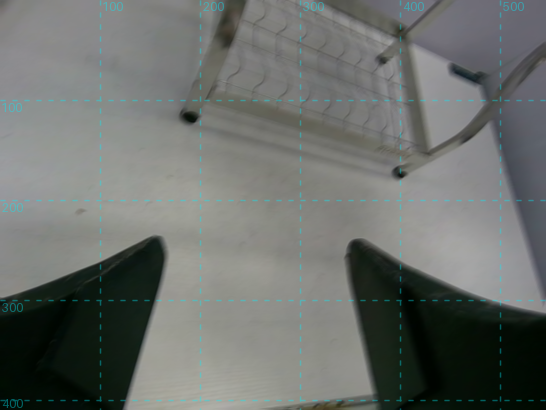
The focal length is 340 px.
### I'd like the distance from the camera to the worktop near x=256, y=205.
around 45.1 cm

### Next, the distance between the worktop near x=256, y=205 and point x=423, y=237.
around 31.5 cm

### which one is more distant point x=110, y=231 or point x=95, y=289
point x=110, y=231

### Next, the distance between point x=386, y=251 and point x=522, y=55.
around 69.0 cm

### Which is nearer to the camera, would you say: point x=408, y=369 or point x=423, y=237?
point x=408, y=369

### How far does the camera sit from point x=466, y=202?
around 66.2 cm

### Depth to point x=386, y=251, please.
around 52.8 cm

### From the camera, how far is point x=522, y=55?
around 81.9 cm

